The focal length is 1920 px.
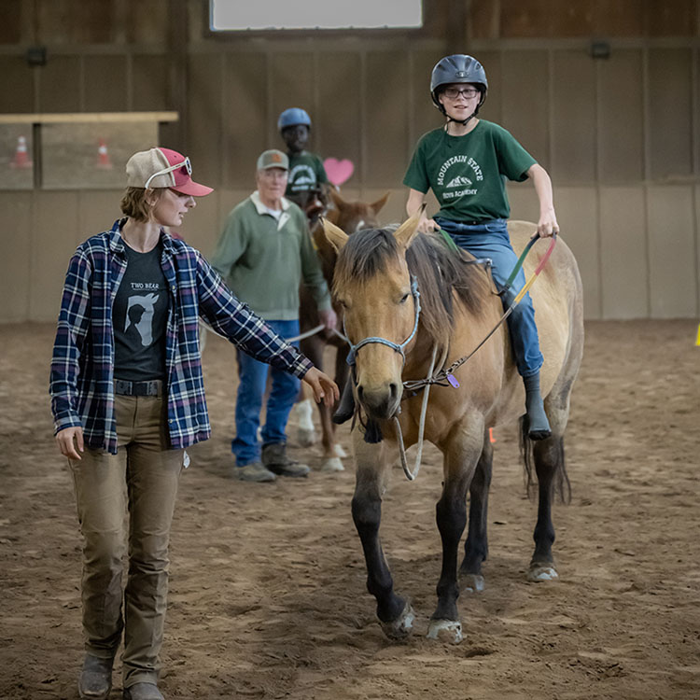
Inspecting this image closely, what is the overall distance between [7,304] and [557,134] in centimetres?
970

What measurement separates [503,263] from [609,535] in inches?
83.9

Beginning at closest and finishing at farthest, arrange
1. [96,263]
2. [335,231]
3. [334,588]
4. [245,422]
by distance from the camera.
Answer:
1. [96,263]
2. [335,231]
3. [334,588]
4. [245,422]

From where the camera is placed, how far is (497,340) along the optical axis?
7.98 meters

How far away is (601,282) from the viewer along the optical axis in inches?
1288

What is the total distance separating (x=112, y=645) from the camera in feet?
20.0

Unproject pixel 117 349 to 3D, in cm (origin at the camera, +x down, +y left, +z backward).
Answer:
(0, 72, -593)

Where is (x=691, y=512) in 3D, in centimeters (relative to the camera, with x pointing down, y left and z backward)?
(89, -187, -1052)

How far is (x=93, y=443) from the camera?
5.76 m

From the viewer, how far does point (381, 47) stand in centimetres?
3212

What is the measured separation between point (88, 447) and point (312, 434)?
9216 millimetres

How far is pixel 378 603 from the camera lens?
715 centimetres

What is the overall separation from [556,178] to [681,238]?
92.0 inches

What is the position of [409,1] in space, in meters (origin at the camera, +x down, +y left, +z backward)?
(-5.83, -0.99, -32.19)

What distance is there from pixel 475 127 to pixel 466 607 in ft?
6.63

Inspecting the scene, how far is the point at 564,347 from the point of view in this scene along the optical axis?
9352 millimetres

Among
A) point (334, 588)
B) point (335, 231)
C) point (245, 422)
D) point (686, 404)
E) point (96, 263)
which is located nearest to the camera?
point (96, 263)

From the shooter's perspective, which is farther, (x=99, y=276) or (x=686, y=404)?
(x=686, y=404)

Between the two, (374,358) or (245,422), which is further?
(245,422)

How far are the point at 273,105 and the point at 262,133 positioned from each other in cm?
51

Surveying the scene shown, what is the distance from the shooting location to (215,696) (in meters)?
6.12

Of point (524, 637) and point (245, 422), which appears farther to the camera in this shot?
point (245, 422)

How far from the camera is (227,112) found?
32.3m
